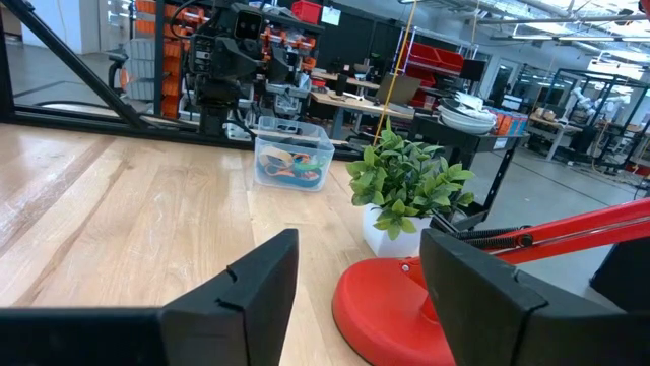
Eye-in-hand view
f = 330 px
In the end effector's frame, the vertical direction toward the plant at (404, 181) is down.
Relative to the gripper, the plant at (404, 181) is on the right.
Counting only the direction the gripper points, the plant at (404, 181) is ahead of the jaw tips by 273 mm.
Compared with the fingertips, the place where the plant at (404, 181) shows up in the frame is higher.
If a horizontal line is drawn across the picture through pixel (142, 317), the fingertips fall above it.
